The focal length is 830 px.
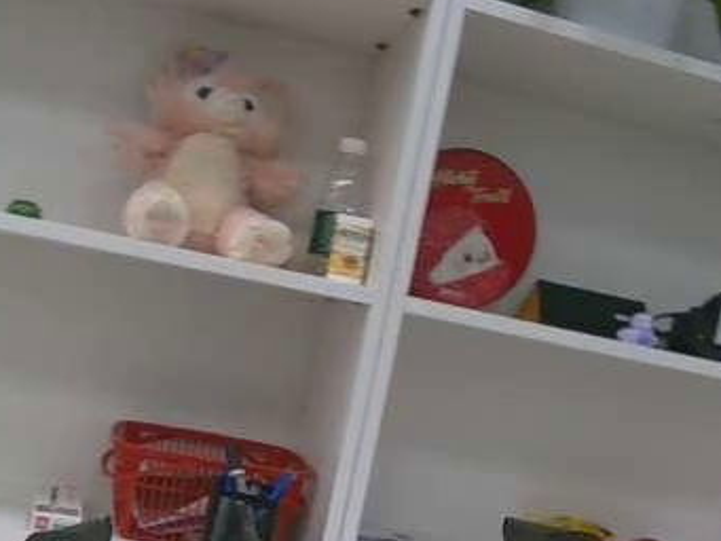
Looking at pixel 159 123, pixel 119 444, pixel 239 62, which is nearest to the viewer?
pixel 119 444

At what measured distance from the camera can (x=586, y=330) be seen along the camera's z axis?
1.148 m

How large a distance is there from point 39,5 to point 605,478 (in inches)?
41.21

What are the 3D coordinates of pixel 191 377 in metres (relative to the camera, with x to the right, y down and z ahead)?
(-0.232, 0.146, 1.113)

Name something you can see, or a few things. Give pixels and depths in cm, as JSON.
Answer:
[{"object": "green-lidded jar", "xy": [349, 248], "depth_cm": 97.2}]

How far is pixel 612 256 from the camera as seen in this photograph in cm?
127.8

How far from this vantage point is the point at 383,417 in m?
1.185

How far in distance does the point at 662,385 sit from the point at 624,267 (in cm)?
19.0

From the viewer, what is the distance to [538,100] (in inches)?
48.81

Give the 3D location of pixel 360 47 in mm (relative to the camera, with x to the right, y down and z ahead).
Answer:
(-3, -297, 1147)

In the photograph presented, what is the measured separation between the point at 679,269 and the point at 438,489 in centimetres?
49.4

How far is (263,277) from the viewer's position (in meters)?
0.899

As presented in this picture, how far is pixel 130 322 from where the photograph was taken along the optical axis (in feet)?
3.583

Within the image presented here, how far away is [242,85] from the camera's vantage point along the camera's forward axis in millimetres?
1036

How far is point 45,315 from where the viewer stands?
3.485 ft

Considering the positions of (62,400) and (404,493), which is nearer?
(62,400)

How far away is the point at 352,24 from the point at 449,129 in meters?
0.222

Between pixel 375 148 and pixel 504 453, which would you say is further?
pixel 504 453
